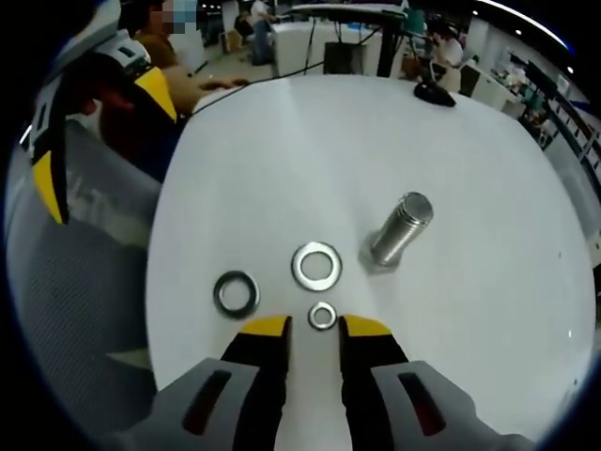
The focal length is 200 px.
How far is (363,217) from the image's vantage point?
158mm

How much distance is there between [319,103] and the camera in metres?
0.25

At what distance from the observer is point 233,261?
143 millimetres

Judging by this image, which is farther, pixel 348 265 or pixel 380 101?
pixel 380 101

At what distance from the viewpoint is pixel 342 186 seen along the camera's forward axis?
0.17 m

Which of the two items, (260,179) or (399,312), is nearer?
(399,312)

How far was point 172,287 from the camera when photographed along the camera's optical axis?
133 millimetres

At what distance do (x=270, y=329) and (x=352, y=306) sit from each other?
0.06 metres

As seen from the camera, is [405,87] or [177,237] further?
[405,87]

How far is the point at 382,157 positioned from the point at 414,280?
0.13 metres

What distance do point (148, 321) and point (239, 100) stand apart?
33.4 centimetres

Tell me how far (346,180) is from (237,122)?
0.17m

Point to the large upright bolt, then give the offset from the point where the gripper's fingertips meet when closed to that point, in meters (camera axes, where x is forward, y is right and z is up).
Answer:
(403,228), offset (-0.034, 0.044, 0.062)

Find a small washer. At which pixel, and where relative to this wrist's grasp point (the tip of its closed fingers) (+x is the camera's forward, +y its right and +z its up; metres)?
[321, 317], offset (-0.001, 0.006, 0.003)

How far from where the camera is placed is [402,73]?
1309mm

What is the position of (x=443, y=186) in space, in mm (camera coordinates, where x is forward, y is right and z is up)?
(175, 148, 47)

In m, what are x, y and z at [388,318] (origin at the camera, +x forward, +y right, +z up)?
(0.121, 0.057, -0.062)

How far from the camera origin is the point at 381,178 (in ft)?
0.58

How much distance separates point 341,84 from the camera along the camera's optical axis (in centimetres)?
29.1
